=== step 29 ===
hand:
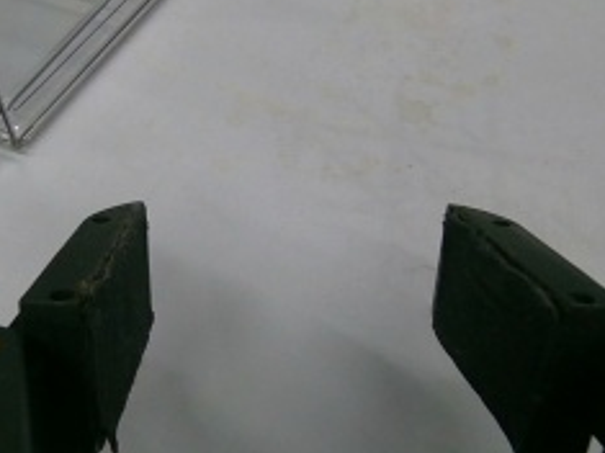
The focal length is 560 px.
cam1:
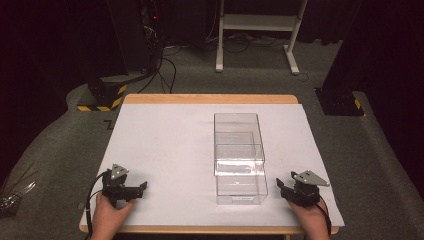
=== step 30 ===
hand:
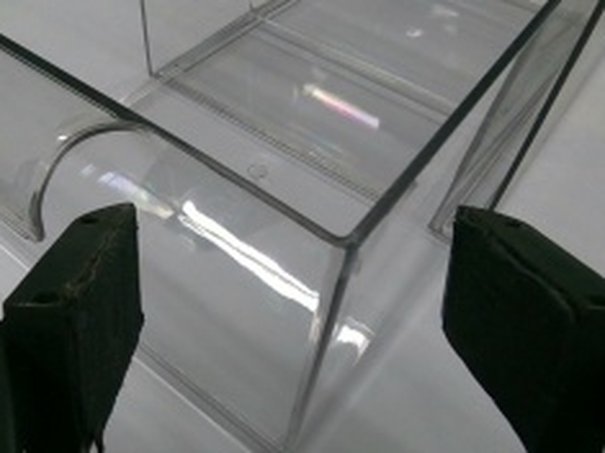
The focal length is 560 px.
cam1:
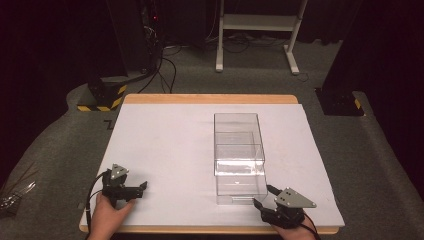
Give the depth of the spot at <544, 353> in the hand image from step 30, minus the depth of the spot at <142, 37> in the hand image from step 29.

-3.9 in

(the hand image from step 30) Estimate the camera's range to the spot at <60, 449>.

2.7 in

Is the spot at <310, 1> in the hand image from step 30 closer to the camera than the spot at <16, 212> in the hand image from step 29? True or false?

False

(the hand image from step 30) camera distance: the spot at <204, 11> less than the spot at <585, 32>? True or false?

False

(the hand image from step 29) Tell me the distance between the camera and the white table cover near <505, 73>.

7.3 in

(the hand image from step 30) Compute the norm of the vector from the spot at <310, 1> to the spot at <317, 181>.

5.3 in

